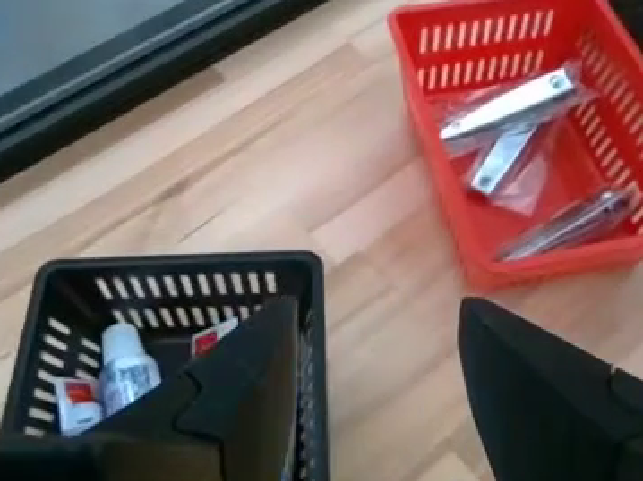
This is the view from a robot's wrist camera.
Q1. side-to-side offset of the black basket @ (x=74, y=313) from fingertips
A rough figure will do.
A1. Left 0.11 m

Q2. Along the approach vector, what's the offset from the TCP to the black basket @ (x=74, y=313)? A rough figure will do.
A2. 0.11 m

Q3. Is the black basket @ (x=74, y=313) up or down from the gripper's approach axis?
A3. Down

